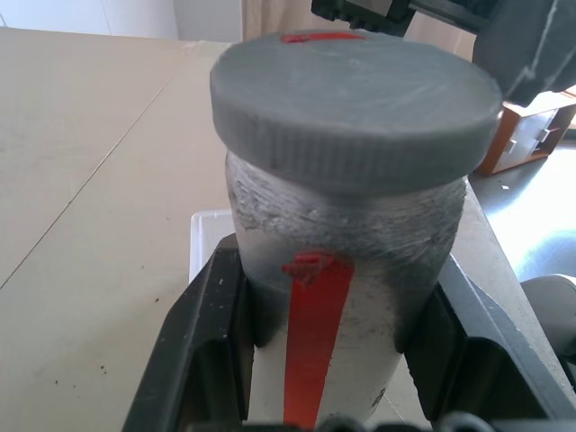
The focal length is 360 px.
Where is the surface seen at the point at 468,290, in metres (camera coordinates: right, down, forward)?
(0.035, 0.014, 0.069)

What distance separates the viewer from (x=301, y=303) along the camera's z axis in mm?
62

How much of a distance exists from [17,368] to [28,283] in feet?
0.230

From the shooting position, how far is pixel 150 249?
0.948ft

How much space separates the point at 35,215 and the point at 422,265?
0.355m

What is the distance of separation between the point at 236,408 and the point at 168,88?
0.530 m

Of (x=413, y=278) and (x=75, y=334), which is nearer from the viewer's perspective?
(x=413, y=278)

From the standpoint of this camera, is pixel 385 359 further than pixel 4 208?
No

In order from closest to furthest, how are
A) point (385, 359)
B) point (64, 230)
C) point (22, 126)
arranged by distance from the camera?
point (385, 359) < point (64, 230) < point (22, 126)

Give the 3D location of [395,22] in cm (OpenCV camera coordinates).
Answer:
(3.4, -6.2, 11.1)

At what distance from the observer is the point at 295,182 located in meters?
0.055

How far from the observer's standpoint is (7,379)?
0.687 ft

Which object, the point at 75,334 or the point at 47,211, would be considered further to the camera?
the point at 47,211

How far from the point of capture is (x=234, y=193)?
2.45 inches

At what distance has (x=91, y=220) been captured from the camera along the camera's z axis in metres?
0.310

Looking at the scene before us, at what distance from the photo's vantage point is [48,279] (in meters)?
0.264

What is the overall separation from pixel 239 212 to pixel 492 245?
0.303m

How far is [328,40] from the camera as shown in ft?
0.230

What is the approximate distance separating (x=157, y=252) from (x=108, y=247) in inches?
1.68

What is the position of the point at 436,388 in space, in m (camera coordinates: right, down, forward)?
(0.029, 0.033, 0.068)

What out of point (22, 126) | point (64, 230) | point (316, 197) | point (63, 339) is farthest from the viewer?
point (22, 126)

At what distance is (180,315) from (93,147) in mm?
398

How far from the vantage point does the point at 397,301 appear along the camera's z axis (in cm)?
6.3
